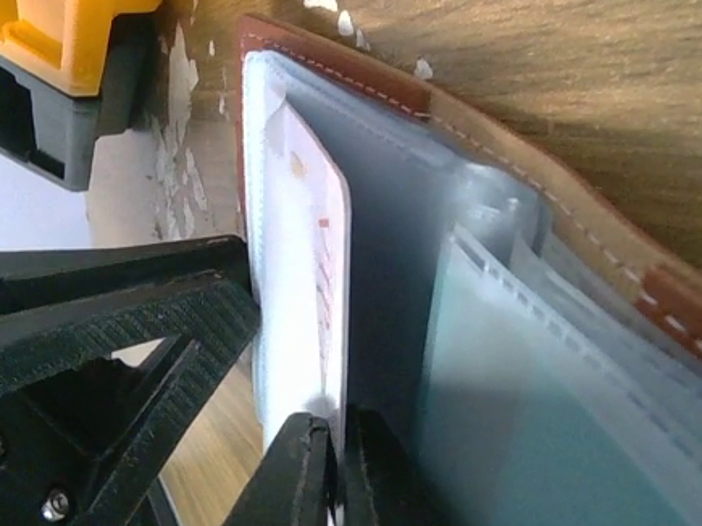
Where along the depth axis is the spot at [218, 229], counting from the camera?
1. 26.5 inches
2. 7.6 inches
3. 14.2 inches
2
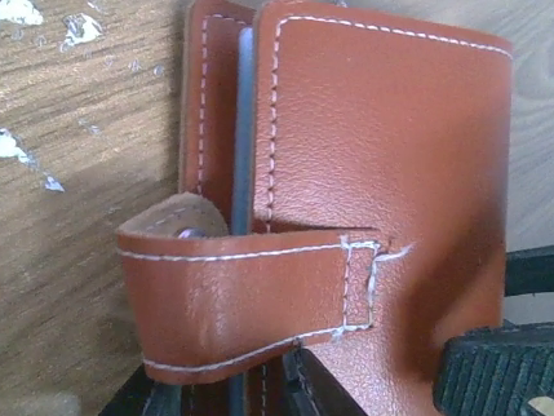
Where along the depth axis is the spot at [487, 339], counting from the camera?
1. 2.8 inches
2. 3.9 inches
2
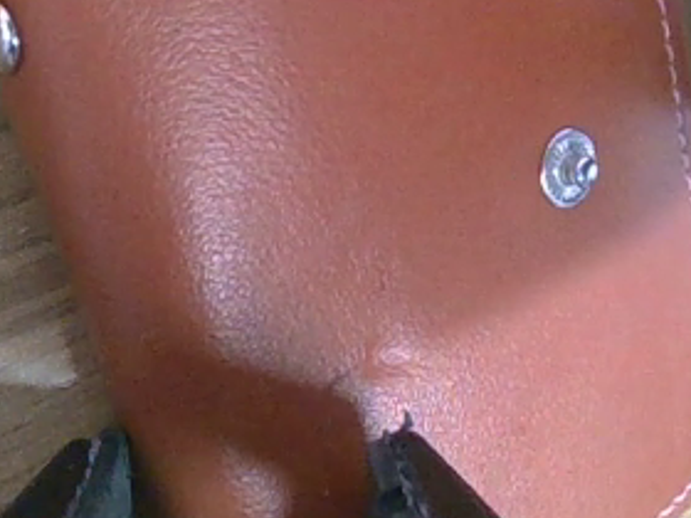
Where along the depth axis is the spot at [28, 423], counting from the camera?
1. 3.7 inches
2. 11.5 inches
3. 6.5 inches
1
